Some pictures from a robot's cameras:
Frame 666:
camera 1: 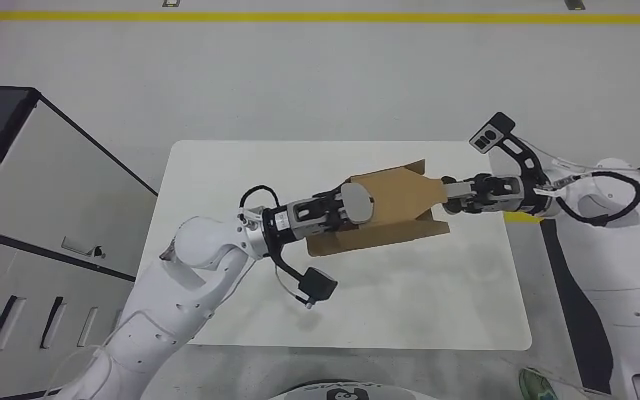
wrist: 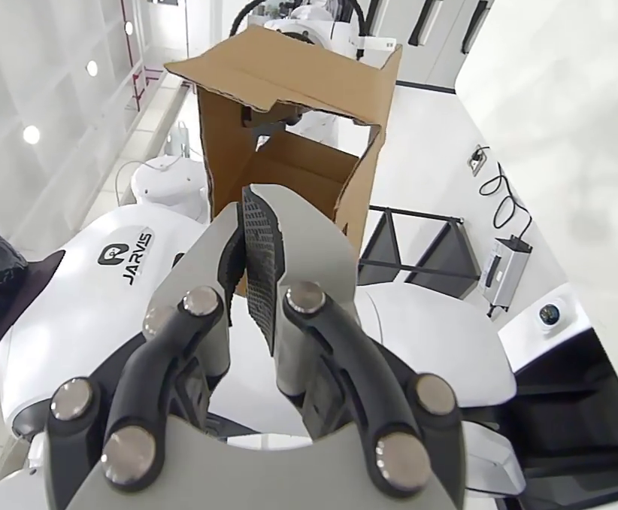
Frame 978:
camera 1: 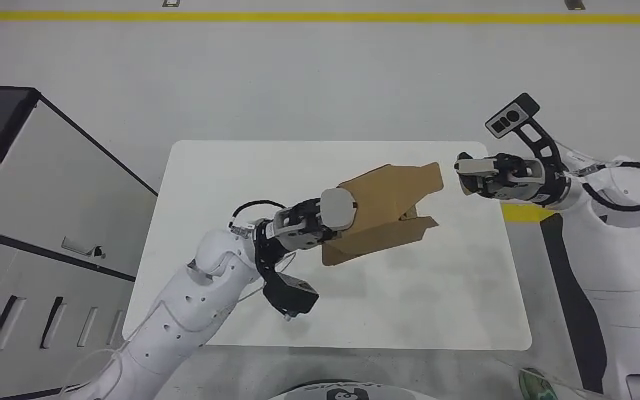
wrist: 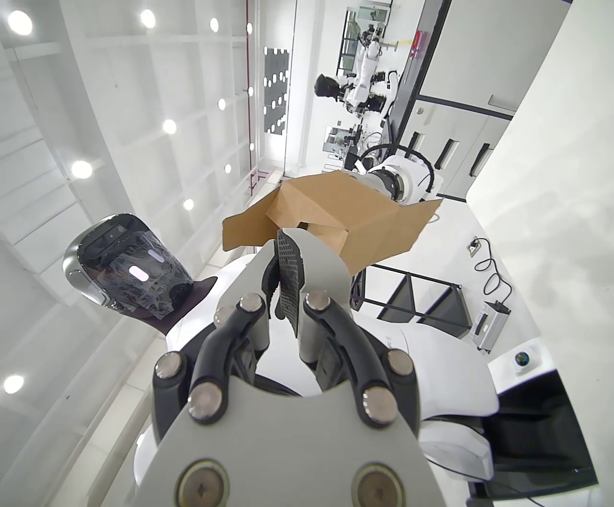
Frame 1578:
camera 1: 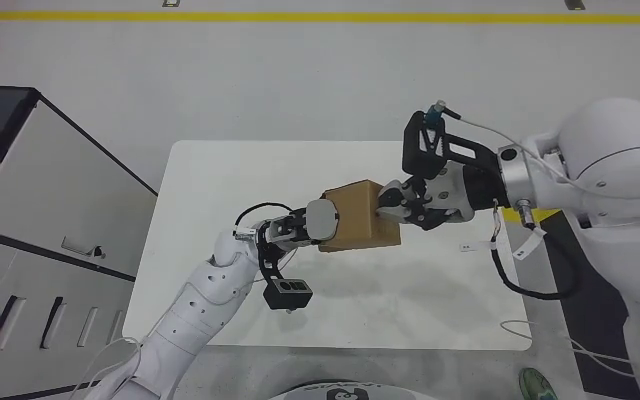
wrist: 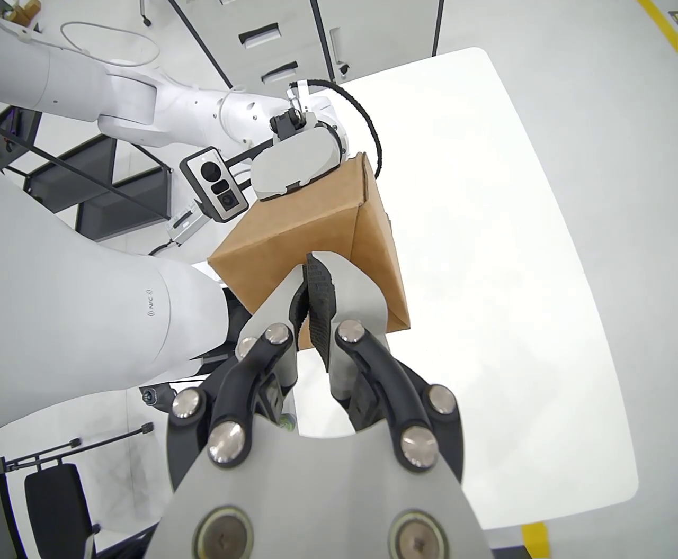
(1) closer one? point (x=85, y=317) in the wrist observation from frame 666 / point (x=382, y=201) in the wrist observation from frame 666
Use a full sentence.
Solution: Comparing point (x=85, y=317) in the wrist observation from frame 666 with point (x=382, y=201) in the wrist observation from frame 666, the nearer to the camera is point (x=85, y=317) in the wrist observation from frame 666.
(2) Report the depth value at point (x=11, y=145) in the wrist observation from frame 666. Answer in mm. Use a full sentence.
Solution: The estimated depth of point (x=11, y=145) in the wrist observation from frame 666 from the camera is 3923 mm.
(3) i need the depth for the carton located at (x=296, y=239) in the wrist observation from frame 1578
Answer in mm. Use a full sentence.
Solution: The camera sees the carton located at (x=296, y=239) in the wrist observation from frame 1578 at a depth of 120 mm.
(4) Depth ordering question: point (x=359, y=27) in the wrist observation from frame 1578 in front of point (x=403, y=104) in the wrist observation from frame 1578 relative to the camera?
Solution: No
